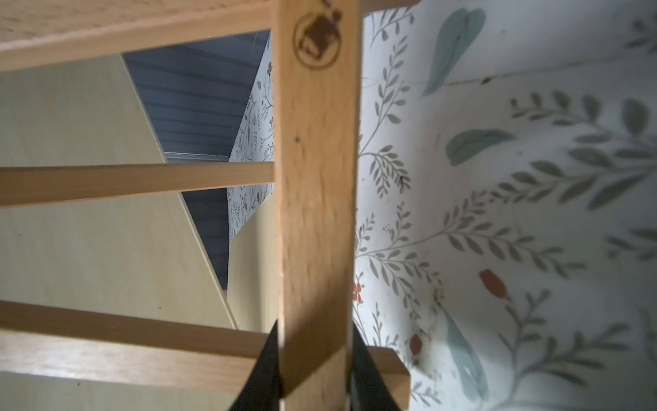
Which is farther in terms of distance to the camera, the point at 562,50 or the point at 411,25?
the point at 411,25

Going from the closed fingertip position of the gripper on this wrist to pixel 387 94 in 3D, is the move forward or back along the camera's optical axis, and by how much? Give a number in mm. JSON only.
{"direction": "forward", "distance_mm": 31}

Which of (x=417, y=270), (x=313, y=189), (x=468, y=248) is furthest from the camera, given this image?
(x=417, y=270)

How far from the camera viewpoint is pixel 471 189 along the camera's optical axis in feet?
0.291

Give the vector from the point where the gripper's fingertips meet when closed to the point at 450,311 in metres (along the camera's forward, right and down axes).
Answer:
(0.002, 0.055, -0.007)

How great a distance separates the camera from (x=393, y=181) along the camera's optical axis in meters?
0.123

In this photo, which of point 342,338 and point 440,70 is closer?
point 342,338

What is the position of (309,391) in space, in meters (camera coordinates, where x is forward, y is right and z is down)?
(0.070, -0.003, 0.054)

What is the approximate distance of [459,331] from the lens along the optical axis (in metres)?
0.093

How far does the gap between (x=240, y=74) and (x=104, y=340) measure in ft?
1.416

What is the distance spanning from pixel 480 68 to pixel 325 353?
4.18 inches

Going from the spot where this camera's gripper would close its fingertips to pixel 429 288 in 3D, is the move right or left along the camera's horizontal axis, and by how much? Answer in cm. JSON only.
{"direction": "right", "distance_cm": 5.0}

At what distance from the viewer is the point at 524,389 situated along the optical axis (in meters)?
0.075

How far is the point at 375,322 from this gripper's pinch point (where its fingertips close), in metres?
0.056

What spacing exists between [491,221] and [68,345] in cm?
16.9

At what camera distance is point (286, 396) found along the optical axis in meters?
0.070

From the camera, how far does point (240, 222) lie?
20.09 inches

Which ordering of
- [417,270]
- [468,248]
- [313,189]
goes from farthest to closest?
[417,270]
[468,248]
[313,189]

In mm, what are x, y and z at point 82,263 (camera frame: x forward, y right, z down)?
(232, -238, 59)

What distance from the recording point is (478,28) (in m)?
0.085

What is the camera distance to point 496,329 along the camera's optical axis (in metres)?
0.082

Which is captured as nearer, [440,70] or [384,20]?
[440,70]

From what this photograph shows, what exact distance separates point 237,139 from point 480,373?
55.1cm

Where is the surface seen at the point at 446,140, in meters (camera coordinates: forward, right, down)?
(0.097, 0.054, -0.024)

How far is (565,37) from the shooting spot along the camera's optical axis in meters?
0.065

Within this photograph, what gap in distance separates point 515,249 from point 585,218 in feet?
0.062

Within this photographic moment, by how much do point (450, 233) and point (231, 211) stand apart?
0.624 meters
